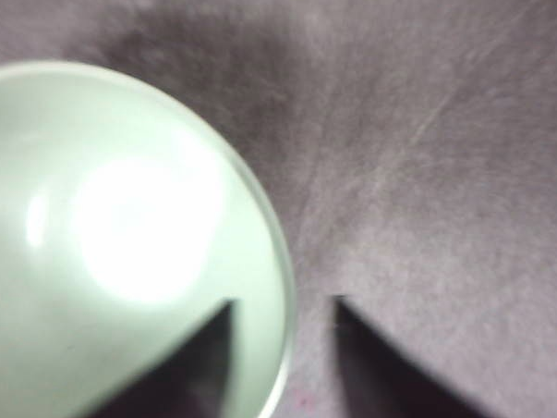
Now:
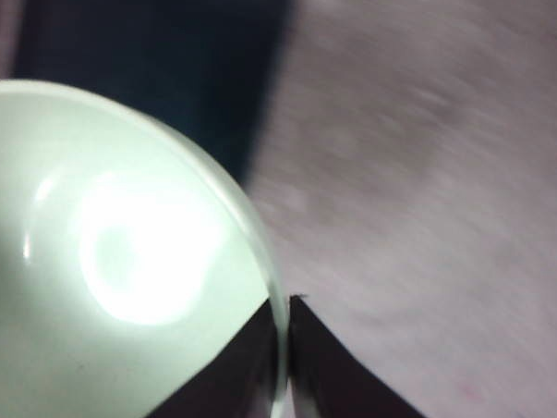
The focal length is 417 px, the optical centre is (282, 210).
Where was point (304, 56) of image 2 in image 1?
out of view
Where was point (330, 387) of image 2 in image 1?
on the gripper
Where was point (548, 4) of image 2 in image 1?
out of view
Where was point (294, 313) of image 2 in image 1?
on the gripper
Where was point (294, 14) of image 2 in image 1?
out of view
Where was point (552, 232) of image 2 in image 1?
[341, 145]
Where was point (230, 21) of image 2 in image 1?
out of view
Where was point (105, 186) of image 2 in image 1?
out of view
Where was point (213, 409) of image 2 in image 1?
on the gripper
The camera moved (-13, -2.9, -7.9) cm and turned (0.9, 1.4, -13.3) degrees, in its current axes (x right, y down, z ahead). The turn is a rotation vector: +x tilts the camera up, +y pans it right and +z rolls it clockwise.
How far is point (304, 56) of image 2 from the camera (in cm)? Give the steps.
Same point in image 1: out of view, so can't triangulate
Depth by eye ≈ 24.2 cm
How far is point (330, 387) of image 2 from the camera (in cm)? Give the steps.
Same point in image 1: it moves with the camera, so can't triangulate
Depth by eye ≈ 7.7 cm
